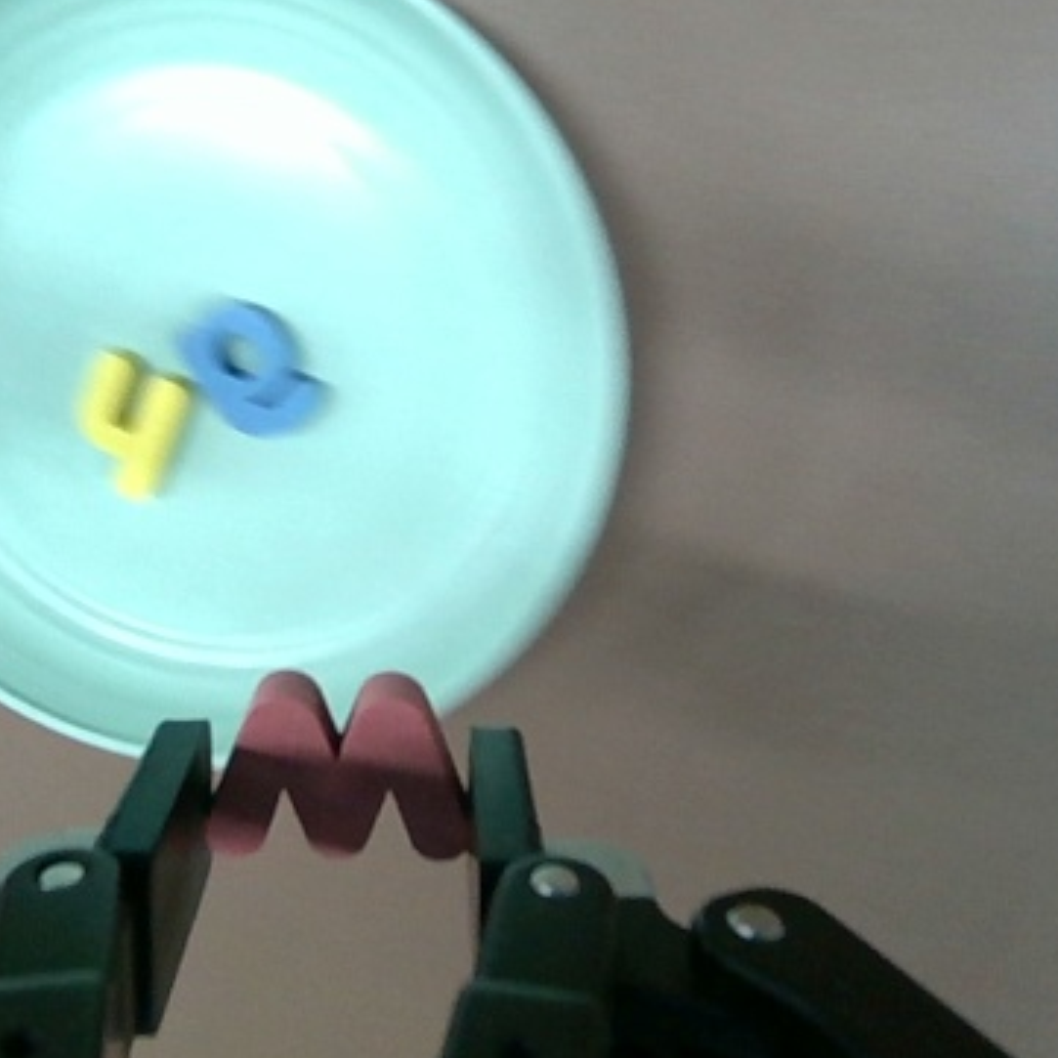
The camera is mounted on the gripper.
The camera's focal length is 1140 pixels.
The blue a-like letter seen at (256, 373) is at a depth of 10.8 in.
By my estimate, the green plate seen at (344, 118) is 10.0 in from the camera.
The real-world distance between the blue a-like letter seen at (256, 373) and the green plate seen at (344, 118) is approximately 2.5 in.
The width of the blue a-like letter seen at (256, 373) is 1.0 in.
